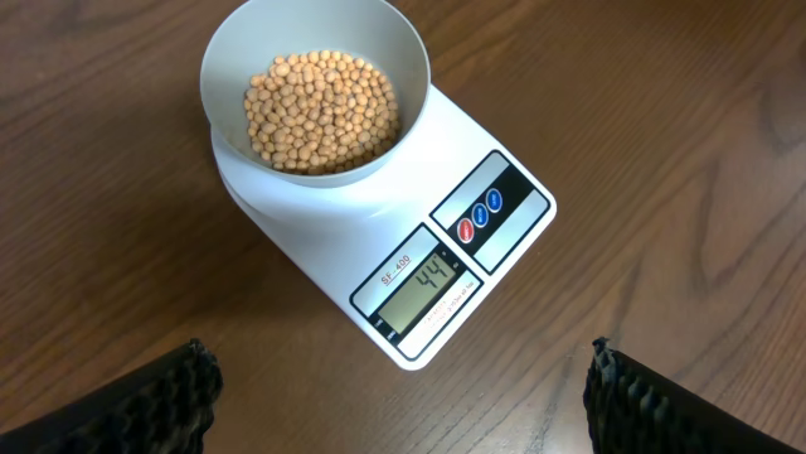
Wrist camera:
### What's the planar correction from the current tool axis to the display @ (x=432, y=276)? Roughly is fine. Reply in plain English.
To line the gripper up with the display @ (x=432, y=276) in its own frame, it should move 2 centimeters to the right and 7 centimeters down.

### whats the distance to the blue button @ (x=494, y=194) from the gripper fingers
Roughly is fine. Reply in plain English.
The blue button @ (x=494, y=194) sits 20 centimeters from the gripper's fingertips.

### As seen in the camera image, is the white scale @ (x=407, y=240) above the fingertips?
Yes.

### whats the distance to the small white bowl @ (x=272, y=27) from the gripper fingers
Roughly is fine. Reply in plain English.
The small white bowl @ (x=272, y=27) sits 22 centimeters from the gripper's fingertips.

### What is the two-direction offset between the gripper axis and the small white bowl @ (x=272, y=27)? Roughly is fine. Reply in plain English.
In gripper coordinates, pointing the fingers straight at the small white bowl @ (x=272, y=27) calls for a shift of 8 centimeters to the left and 7 centimeters up.

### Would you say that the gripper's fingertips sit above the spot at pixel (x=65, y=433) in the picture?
Yes.

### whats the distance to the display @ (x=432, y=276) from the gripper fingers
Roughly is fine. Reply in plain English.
The display @ (x=432, y=276) sits 16 centimeters from the gripper's fingertips.

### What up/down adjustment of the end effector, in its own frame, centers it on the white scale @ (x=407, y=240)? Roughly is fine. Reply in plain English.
The TCP, moving up or down in the gripper's own frame to center on the white scale @ (x=407, y=240), needs to go 5 centimeters down.

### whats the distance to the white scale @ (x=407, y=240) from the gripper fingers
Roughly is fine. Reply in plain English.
The white scale @ (x=407, y=240) sits 16 centimeters from the gripper's fingertips.

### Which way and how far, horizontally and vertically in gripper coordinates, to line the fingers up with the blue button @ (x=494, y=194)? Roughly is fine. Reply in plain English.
In the gripper's frame, pointing the fingers straight at the blue button @ (x=494, y=194) calls for a shift of 6 centimeters to the right and 3 centimeters down.

